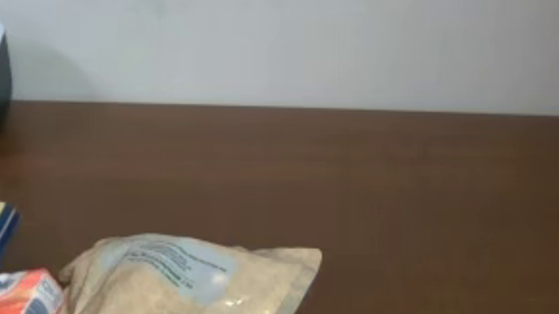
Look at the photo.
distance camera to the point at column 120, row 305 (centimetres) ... 30.7
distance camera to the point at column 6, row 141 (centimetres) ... 53.3
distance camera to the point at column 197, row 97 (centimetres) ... 63.0
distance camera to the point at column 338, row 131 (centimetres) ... 59.0
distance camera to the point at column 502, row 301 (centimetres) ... 38.5
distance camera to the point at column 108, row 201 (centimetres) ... 45.9
